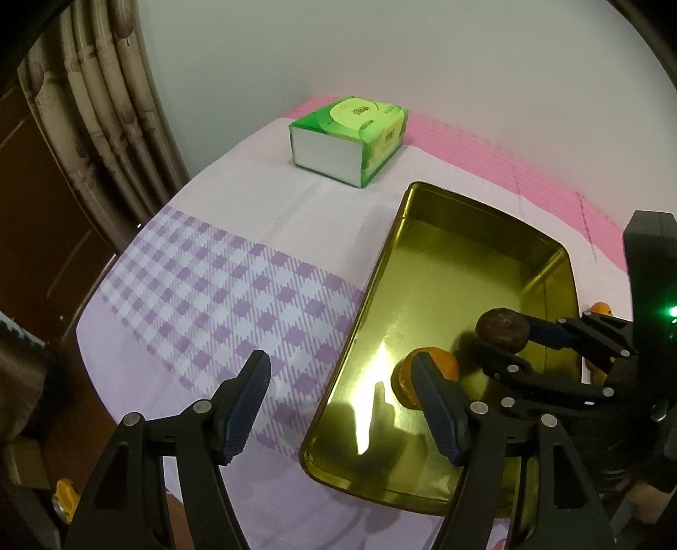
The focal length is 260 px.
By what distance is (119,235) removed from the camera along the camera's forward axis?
0.705 metres

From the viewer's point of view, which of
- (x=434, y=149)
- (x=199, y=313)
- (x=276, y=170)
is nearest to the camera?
(x=199, y=313)

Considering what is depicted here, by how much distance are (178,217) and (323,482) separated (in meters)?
0.288

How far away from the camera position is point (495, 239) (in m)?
0.220

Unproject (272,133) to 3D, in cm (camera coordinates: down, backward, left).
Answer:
(-23.7, -34.2, 10.3)

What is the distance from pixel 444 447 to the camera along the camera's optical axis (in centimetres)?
7.0

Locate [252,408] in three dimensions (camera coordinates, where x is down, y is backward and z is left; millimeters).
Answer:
(47, -89, 33)

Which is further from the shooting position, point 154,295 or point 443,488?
point 154,295

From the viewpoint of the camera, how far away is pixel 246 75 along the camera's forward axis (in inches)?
17.38

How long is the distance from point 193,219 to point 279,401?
212mm

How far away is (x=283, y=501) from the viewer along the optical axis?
12.6 centimetres

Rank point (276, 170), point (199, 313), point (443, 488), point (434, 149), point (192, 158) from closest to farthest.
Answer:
1. point (443, 488)
2. point (199, 313)
3. point (276, 170)
4. point (434, 149)
5. point (192, 158)

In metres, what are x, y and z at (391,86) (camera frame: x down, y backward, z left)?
(-0.367, -0.366, -0.096)

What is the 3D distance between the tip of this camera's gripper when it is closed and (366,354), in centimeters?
5.5

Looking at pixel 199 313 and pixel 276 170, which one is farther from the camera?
pixel 276 170

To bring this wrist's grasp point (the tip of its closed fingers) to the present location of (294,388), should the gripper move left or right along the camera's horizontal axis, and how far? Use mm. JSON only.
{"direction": "left", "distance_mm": 30}

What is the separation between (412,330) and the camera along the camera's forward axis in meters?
0.190

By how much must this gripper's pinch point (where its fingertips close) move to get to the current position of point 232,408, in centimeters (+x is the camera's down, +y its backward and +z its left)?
(0.6, 5.6, 3.5)

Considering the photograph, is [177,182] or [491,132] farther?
[177,182]

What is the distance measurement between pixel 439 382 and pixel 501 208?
27.9 cm

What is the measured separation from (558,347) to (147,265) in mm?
368

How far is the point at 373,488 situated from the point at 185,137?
1051 mm

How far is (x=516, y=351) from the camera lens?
0.144m

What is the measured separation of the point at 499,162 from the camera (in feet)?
1.082

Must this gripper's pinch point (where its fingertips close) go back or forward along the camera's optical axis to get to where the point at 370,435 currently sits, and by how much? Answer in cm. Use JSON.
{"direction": "forward", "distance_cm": 2.2}

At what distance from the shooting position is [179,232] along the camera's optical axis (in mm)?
237

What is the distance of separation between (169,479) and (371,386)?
175 millimetres
